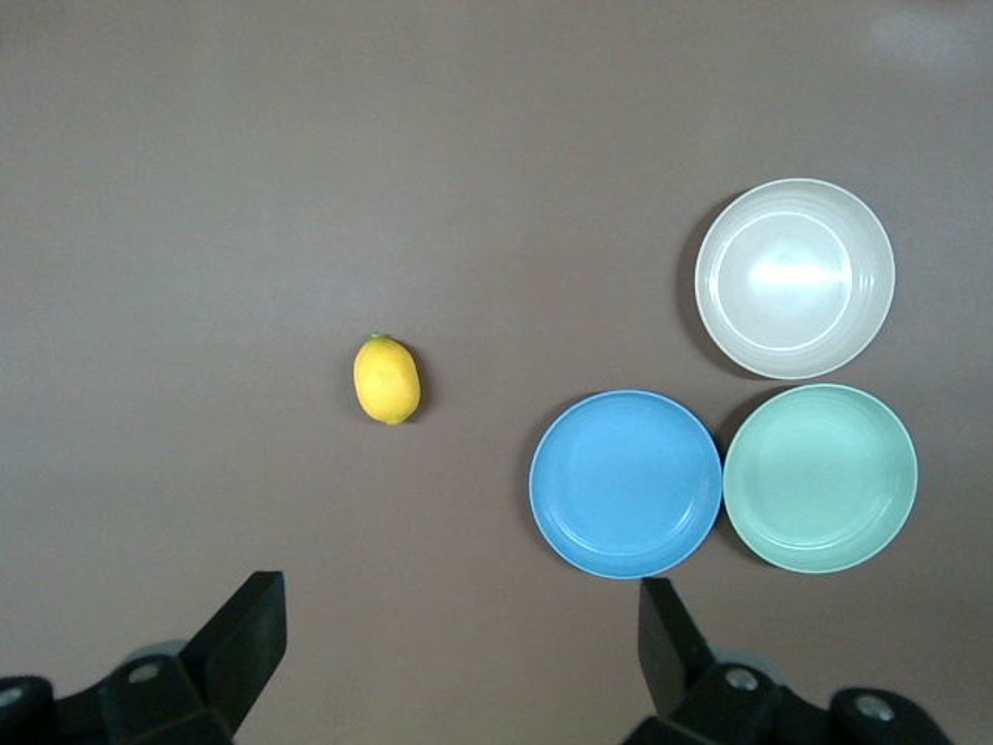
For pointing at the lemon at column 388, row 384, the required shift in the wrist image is up.
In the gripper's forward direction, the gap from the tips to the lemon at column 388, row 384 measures 40.4 cm.
